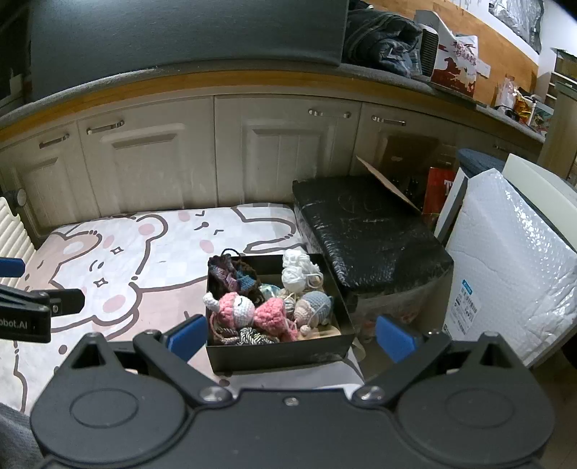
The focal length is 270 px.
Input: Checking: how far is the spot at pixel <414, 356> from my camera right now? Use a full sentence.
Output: The camera is separated from the spot at pixel <414, 356> by 71 mm.
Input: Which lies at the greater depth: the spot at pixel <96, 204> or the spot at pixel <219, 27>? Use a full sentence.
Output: Of the two, the spot at pixel <96, 204> and the spot at pixel <219, 27>, the farther is the spot at pixel <96, 204>.
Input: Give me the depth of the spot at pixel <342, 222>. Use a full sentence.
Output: The spot at pixel <342, 222> has a depth from the camera of 528 mm.
